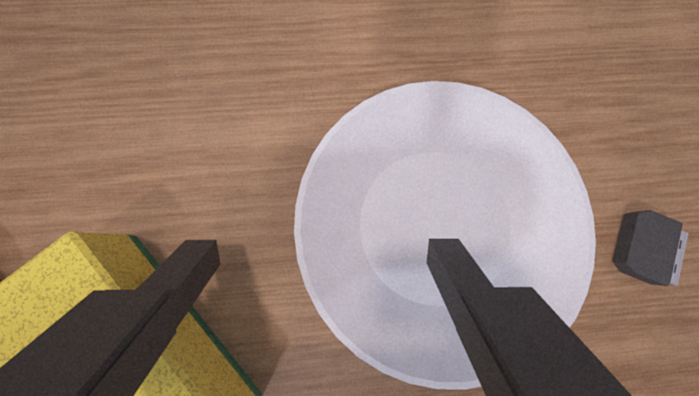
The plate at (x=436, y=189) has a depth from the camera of 0.17 metres.
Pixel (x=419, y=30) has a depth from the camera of 0.19 metres.
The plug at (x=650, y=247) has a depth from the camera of 0.16 metres.
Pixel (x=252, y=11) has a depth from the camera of 0.18 metres.
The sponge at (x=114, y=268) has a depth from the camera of 0.13 metres.
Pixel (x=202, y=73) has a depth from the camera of 0.18 metres.
